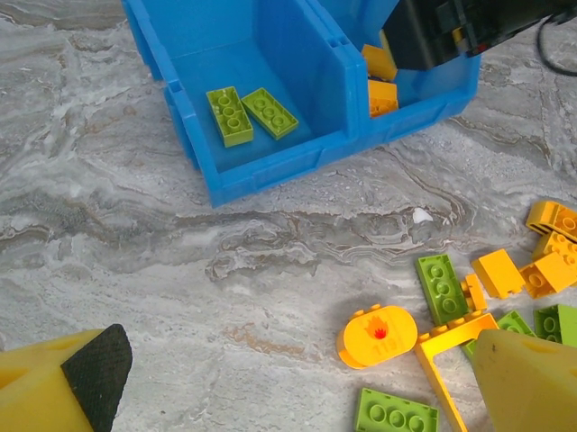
Working leftmost-first in the camera view, which should be grasped before the other, the lime green lego at x=269, y=112 or the lime green brick at x=555, y=321? the lime green lego
The lime green brick at x=555, y=321 sits toward which compass direction, east or west, if this photo was taken with the camera level and looking south? west
